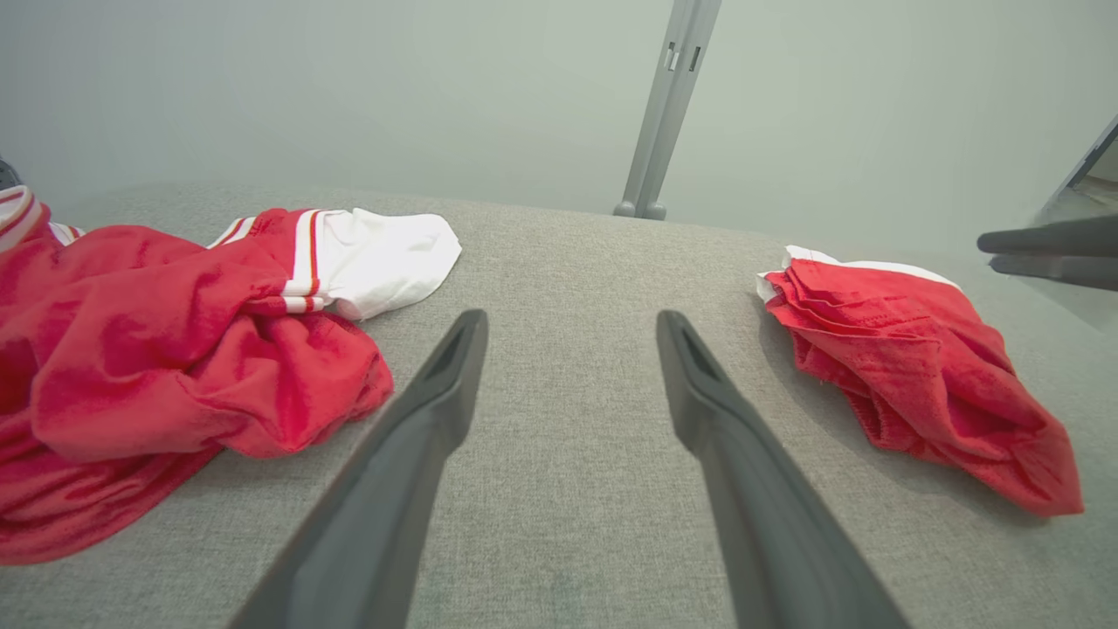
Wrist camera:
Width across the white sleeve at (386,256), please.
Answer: 8.8 centimeters
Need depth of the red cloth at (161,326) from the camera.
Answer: 15.9 centimeters
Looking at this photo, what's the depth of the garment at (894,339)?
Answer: 21.7 centimeters
